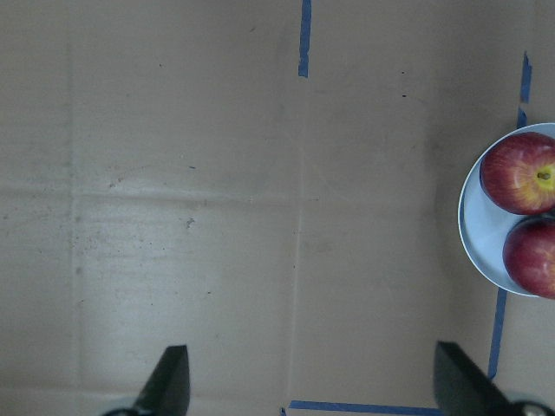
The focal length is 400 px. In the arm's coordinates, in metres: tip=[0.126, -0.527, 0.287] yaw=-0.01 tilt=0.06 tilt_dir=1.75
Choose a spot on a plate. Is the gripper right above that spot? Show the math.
Plate: pixel (486, 224)
Going straight down, the gripper lands at: (295, 249)
Offset right in the picture ≈ 0.206 m
Offset up in the picture ≈ 0.024 m
Picture right, in the arm's axes = (cos(yaw), sin(yaw)) = (cos(-0.01), sin(-0.01)) = (1.000, -0.010)
Picture up, in the arm's axes = (-sin(yaw), cos(yaw)) = (0.010, 1.000)
Move = offset right × picture right + offset up × picture up = 0.206 × (1.000, -0.010) + 0.024 × (0.010, 1.000) = (0.206, 0.022) m
Target = tip + move = (0.126, -0.527) + (0.206, 0.022) = (0.332, -0.505) m
Distance to move = √(0.206² + 0.022²) = 0.207 m
Lined up (within 0.02 m)? 0.207 ≥ 0.02, so no
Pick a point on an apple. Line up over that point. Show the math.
Apple: pixel (517, 168)
Going straight down, the gripper lands at: (295, 249)
Offset right in the picture ≈ 0.201 m
Offset up in the picture ≈ 0.081 m
Picture right, in the arm's axes = (cos(yaw), sin(yaw)) = (cos(-0.01), sin(-0.01)) = (1.000, -0.010)
Picture up, in the arm's axes = (-sin(yaw), cos(yaw)) = (0.010, 1.000)
Move = offset right × picture right + offset up × picture up = 0.201 × (1.000, -0.010) + 0.081 × (0.010, 1.000) = (0.202, 0.079) m
Target = tip + move = (0.126, -0.527) + (0.202, 0.079) = (0.328, -0.448) m
Distance to move = √(0.202² + 0.079²) = 0.217 m
Already lined up (within 0.02 m)? 0.217 ≥ 0.02, so no
